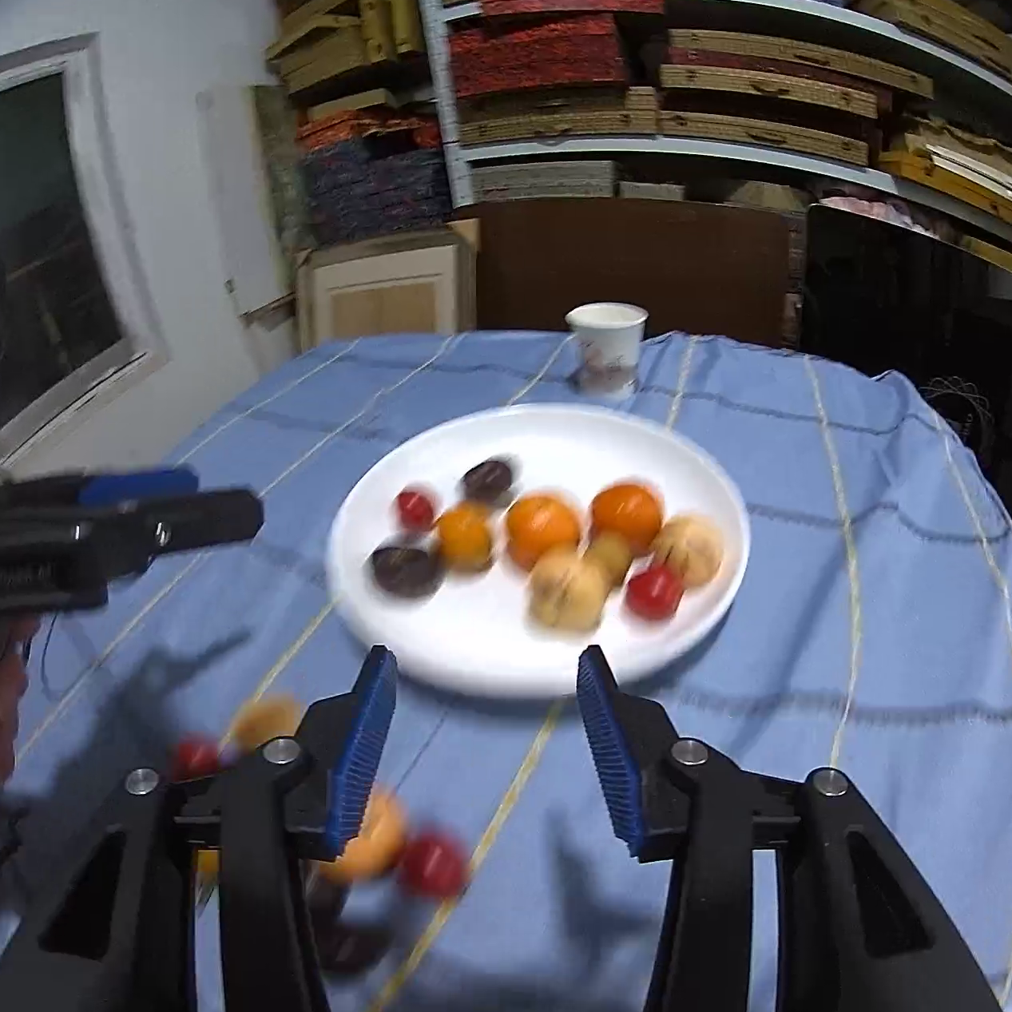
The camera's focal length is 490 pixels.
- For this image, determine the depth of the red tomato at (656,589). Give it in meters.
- 0.240 meters
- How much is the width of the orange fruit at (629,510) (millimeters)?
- 42 millimeters
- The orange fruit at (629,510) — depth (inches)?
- 10.7 inches
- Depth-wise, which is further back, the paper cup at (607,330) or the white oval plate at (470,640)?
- The paper cup
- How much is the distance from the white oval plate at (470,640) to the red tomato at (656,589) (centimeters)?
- 10.2 centimeters
